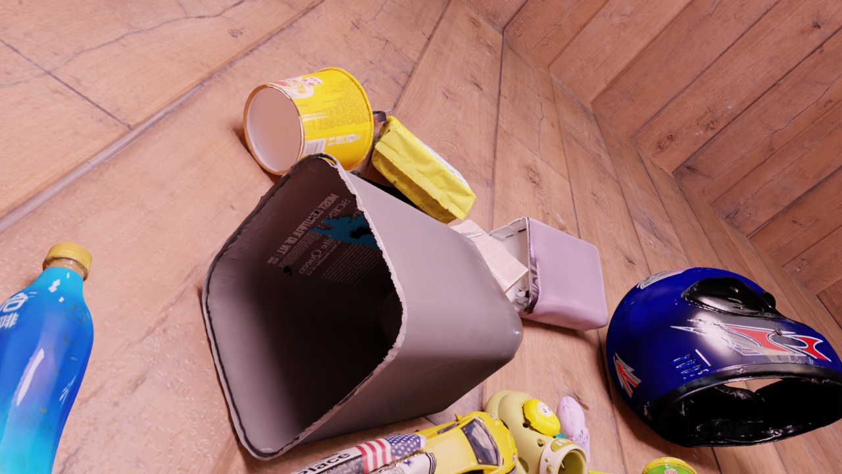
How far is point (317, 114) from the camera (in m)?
0.702
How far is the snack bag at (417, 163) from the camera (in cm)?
90.6
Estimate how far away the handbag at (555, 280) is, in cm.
93.9
